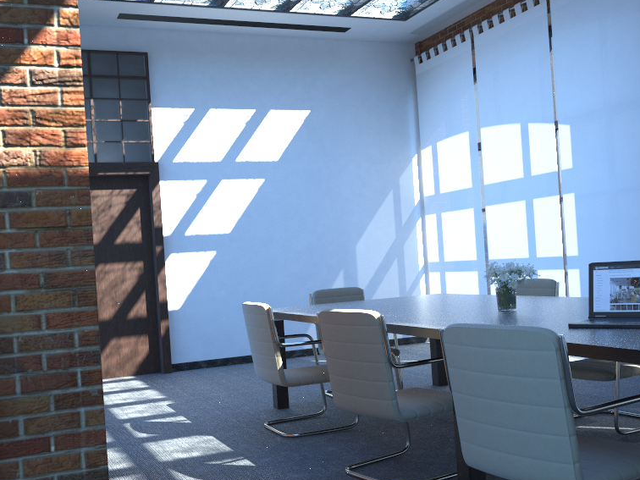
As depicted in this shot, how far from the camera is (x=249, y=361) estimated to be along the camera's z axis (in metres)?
9.01

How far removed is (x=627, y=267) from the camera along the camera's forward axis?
3563 millimetres

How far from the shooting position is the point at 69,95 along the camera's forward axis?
8.03 feet

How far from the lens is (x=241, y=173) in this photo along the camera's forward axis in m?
9.09

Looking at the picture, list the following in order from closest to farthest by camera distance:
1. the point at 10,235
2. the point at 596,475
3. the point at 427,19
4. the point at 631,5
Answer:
1. the point at 10,235
2. the point at 596,475
3. the point at 631,5
4. the point at 427,19

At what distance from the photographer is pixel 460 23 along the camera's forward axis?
30.6 ft

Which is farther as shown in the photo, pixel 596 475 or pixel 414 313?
pixel 414 313

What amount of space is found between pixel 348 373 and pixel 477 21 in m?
6.28

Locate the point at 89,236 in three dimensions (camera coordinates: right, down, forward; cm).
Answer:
(-76, -1, 245)

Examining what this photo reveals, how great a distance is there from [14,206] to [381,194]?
25.4 feet

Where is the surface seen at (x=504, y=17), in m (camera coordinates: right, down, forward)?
(2.02, -2.43, 8.40)

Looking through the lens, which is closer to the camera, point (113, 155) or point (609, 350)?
point (609, 350)

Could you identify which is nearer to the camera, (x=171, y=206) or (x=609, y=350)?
(x=609, y=350)

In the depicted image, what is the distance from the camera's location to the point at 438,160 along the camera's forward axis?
9683mm

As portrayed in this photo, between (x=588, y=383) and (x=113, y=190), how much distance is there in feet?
17.6

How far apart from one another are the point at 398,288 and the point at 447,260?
76 cm

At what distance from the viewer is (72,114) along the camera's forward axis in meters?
2.45

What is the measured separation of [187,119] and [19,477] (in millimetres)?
6914

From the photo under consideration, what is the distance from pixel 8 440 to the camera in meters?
2.31

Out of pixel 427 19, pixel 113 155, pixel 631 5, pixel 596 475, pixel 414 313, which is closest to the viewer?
pixel 596 475

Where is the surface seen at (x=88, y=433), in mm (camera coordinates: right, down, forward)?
(-761, 634, 2414)

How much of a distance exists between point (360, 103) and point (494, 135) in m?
1.96

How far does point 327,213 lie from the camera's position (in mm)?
9549
